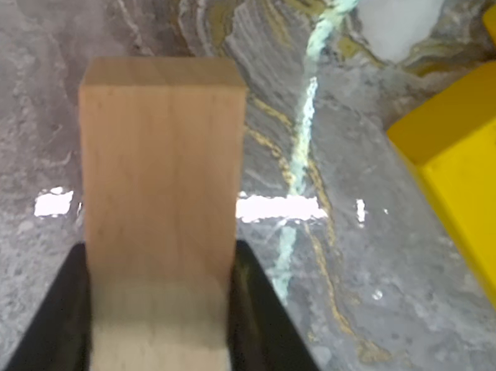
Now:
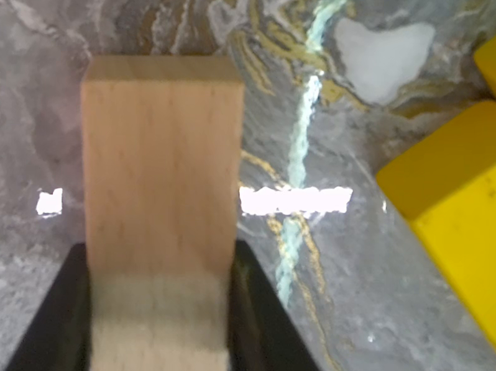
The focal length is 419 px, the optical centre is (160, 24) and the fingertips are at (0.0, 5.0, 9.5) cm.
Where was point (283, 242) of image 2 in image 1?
[297, 193]
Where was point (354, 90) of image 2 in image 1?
[369, 47]
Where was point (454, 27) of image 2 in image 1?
out of view
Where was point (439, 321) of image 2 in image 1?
[443, 279]
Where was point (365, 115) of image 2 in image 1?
[379, 72]
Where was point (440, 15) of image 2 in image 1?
out of view
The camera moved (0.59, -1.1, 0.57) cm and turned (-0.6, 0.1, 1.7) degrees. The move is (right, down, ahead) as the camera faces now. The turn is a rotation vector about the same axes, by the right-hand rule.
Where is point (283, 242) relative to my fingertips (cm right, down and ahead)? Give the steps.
In image 1: (297, 193)
Lens distortion: small
Corrected for the turn = (297, 193) rotated by (0.6, -0.1, -1.7) degrees = (300, 184)
Shift in y = 184 − 242 = -58 px
Pixels from centre = 184 − 24 = 160 px
Depth = (focal length × move down − pixels from centre × move ahead) ÷ shift = (419 × (-1.1) − 160 × 0.57) ÷ (-58) = (-460.9 − 91.2) ÷ (-58) = -552.1 ÷ (-58) = 9.5 cm
Right of the camera ≈ 2.8 cm
Down from the camera ≈ 4.7 cm
Offset = (right, down, depth) − fingertips = (2.8, 4.7, 9.5) − (0.0, 5.0, 9.5) = (2.8, -0.3, 0.0) cm
Between the fingers? maybe
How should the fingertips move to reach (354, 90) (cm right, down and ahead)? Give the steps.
In image 1: (369, 47)
Lens distortion: small
Corrected for the turn = (369, 47) rotated by (0.6, -0.1, -1.7) degrees = (369, 36)
Shift in y = 36 − 90 = -54 px
Pixels from centre = 36 − 24 = 12 px
Depth = (focal length × move down − pixels from centre × move ahead) ÷ shift = (419 × (-1.1) − 12 × 0.57) ÷ (-54) = (-460.9 − 6.84) ÷ (-54) = -467.74 ÷ (-54) = 8.7 cm
Right of the camera = (x − centre x) × depth ÷ focal length = (354 − 160) × 8.7 ÷ 419 = 4.0 cm
Down from the camera = (y − centre y) × depth ÷ focal length = (90 − 24) × 8.7 ÷ 419 = 1.4 cm
Offset = (right, down, depth) − fingertips = (4.0, 1.4, 8.7) − (0.0, 5.0, 9.5) = (4.0, -3.6, -0.8) cm
Between the fingers? no
